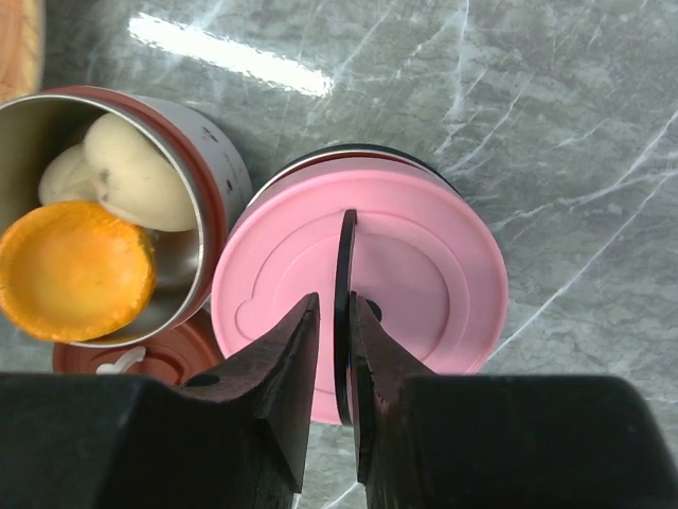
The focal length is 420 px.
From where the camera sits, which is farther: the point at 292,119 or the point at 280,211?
the point at 292,119

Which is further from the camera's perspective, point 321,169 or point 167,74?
point 167,74

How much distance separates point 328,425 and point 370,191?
20.5 cm

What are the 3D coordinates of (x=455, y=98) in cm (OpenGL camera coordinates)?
(5.9, 8.4, -22.6)

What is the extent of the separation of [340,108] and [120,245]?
133 millimetres

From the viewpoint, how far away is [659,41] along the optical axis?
214 mm

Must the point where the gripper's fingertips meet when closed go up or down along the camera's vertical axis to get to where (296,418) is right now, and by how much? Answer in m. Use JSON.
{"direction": "down", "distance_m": 0.018}

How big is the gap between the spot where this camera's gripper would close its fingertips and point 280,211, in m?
0.038

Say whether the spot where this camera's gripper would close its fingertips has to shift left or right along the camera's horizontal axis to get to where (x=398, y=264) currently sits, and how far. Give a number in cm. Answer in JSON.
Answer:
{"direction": "right", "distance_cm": 2.6}

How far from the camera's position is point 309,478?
0.308 meters

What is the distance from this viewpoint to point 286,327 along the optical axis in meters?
0.108

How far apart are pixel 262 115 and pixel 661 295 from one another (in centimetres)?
26.3

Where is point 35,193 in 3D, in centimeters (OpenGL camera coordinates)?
(-15.6, 2.9, -20.6)

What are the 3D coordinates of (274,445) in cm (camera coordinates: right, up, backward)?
(-1.2, -3.2, -6.8)

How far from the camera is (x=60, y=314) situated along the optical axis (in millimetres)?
188

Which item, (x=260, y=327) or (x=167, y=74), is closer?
(x=260, y=327)

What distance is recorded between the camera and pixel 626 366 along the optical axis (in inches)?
10.60

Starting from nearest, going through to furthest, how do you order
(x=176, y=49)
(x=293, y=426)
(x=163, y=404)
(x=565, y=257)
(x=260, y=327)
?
(x=163, y=404), (x=293, y=426), (x=260, y=327), (x=176, y=49), (x=565, y=257)

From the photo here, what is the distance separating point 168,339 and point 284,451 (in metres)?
0.210

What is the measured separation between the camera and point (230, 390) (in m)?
0.067

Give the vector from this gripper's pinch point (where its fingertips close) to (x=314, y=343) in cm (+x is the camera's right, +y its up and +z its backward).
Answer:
(-0.5, -0.9, 2.2)

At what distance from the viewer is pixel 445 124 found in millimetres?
230

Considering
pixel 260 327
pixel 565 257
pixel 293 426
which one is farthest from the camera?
pixel 565 257

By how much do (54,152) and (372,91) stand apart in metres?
0.166

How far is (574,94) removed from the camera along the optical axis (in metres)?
0.223

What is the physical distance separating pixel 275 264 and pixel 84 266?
0.325 feet

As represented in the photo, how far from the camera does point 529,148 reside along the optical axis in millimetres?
232
